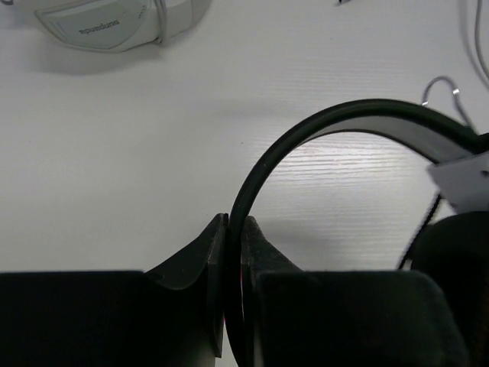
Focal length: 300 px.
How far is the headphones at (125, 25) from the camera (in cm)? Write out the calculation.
Real size: about 13.9 cm
Endpoints: (37, 25), (191, 25)
Apparent size = 191 - 37 = 154 px
Depth = focal length * real size / apparent size = 300 * 13.9 / 154 = 27.1 cm
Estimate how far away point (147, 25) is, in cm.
27.8
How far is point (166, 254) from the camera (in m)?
0.282
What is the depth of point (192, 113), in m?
0.308
